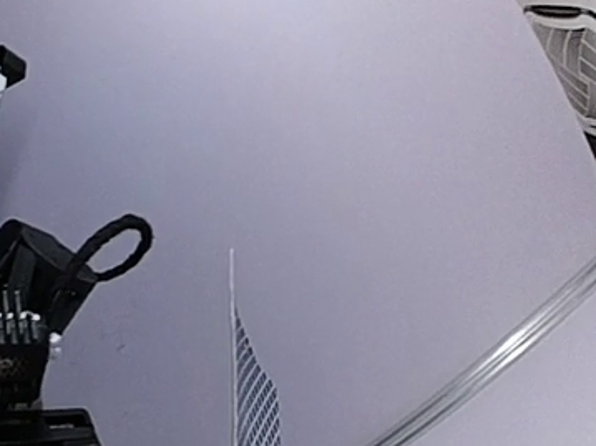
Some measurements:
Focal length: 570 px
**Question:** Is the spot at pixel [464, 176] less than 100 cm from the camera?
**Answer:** yes

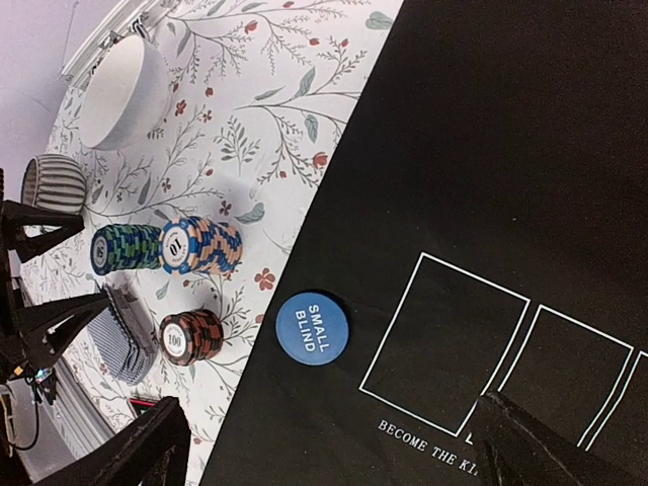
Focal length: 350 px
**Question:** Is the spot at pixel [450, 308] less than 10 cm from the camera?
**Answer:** no

